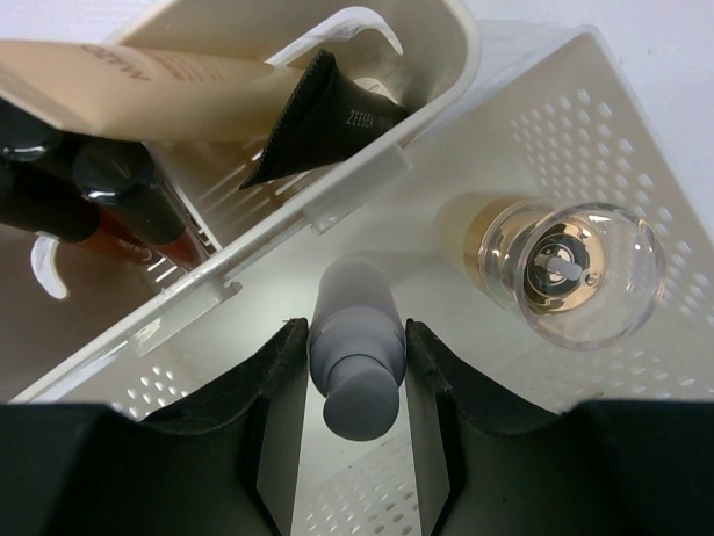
Input: Which one is less deep in the scene, the perforated white box at (x=569, y=118) or the tan tube at (x=141, y=71)?
Output: The tan tube is the nearer one.
Input: The grey bottle at (x=358, y=390) is how far from the camera?
Output: I'd estimate 109 mm.
Input: what depth is the black tube at (x=326, y=122) at
Output: About 86 mm.
Input: Not the pixel distance, the real one: how far is the grey bottle at (x=358, y=390) from the tan tube at (x=141, y=71)?
Output: Around 79 mm.
Input: Compute the depth of the amber bottle at (x=557, y=262) in camera coordinates.
Output: It's 119 mm away.
Input: Length of the straight line joining the black tube at (x=326, y=122) and the perforated white box at (x=569, y=118)?
Output: 98 mm
